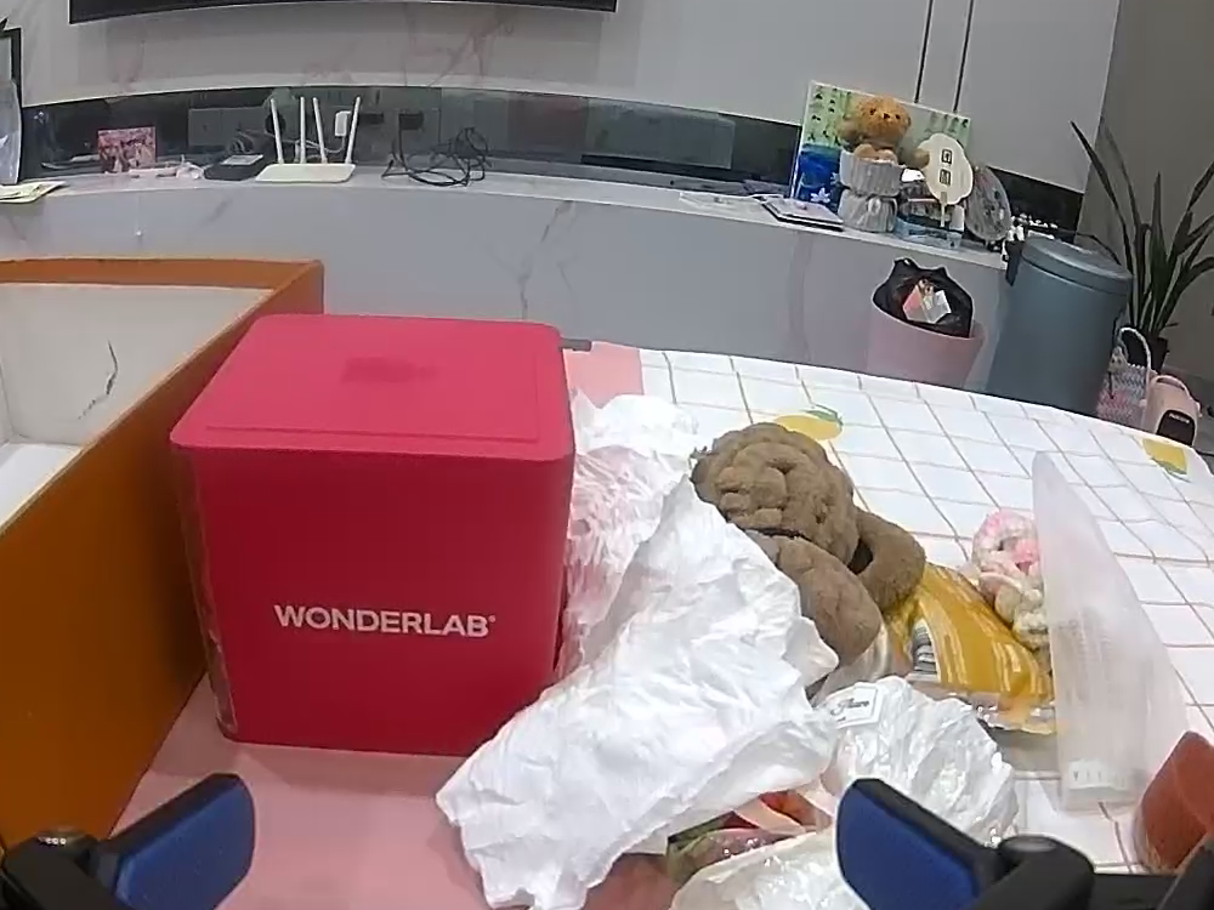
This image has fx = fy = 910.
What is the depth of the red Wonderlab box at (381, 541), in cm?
27.2
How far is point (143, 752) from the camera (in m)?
0.28
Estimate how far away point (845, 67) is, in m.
1.69
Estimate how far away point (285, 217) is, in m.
1.68
